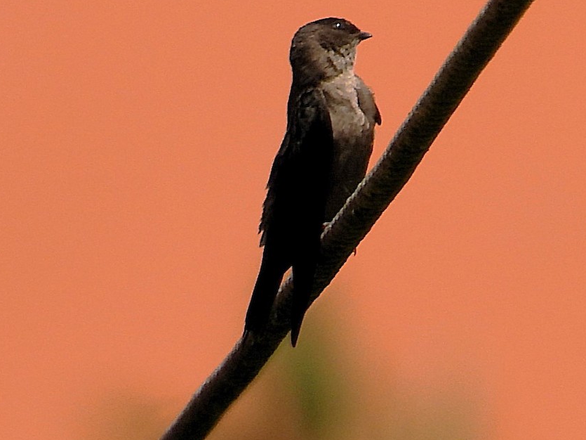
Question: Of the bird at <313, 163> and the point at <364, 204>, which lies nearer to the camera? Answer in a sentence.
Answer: It's the point at <364, 204>.

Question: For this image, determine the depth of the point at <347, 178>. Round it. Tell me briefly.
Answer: About 75 cm.

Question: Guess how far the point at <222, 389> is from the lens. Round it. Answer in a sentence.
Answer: It's 60 cm away.

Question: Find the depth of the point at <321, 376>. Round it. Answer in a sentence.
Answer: The camera is 67 cm from the point at <321, 376>.

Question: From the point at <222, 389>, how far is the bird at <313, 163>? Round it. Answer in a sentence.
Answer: I get 14 cm.

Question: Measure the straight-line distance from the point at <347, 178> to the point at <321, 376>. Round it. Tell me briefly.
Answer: About 11 cm apart.

